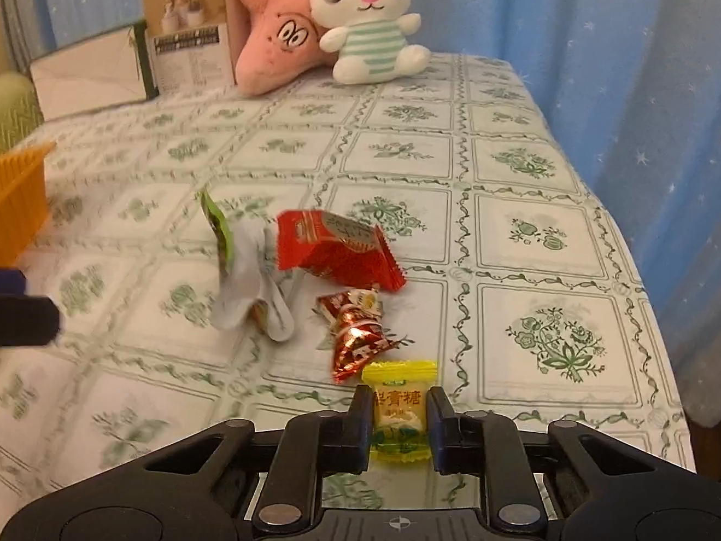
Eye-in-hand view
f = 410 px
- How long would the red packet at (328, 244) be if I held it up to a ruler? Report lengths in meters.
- 0.065 m.
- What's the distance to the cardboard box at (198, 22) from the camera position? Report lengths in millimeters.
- Somewhere near 395 mm.
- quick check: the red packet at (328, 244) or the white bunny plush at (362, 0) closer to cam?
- That's the red packet.
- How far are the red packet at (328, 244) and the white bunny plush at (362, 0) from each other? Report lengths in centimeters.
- Around 34.5 cm, point to point.
